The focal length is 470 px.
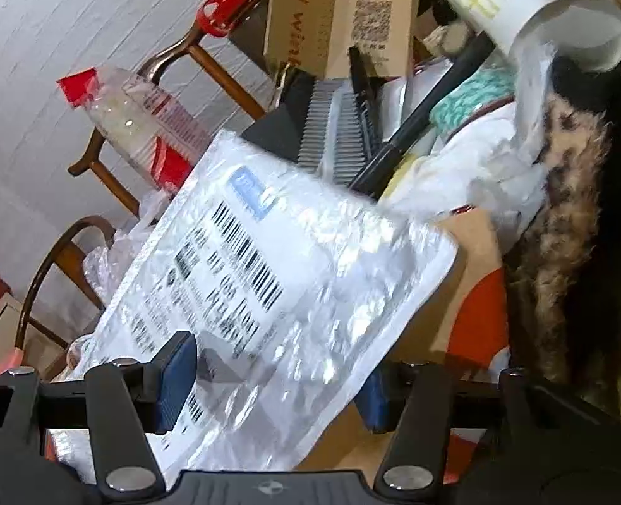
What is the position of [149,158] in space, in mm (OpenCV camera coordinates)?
(-168, -98, 469)

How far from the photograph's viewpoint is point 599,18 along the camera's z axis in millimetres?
119

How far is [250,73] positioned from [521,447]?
1.356 m

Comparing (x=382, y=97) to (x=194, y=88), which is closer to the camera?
(x=382, y=97)

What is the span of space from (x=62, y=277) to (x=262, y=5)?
1.444m

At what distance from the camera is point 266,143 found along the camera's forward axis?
0.263 m

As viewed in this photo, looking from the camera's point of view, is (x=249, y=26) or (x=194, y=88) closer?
(x=249, y=26)

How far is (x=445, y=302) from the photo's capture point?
0.110 metres

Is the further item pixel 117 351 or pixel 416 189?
pixel 117 351

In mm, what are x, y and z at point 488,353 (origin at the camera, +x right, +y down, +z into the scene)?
(44, 25, 110)

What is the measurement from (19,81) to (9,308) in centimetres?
80.7

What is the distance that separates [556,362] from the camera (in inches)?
4.20

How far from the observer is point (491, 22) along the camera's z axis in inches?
5.12

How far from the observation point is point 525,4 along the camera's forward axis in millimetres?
119

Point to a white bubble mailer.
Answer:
[277,273]

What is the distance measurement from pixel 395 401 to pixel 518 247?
0.062 m

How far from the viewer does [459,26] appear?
0.635 feet

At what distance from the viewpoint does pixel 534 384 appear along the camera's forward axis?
84 mm
